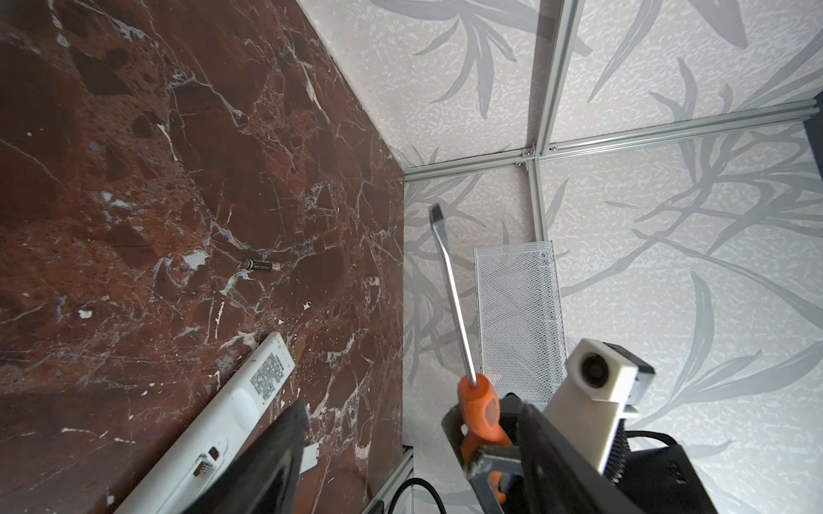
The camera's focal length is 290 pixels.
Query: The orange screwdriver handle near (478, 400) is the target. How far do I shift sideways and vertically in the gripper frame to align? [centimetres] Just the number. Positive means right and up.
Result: (3.8, -4.5)
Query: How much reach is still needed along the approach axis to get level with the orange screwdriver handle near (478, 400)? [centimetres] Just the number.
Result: 4.3
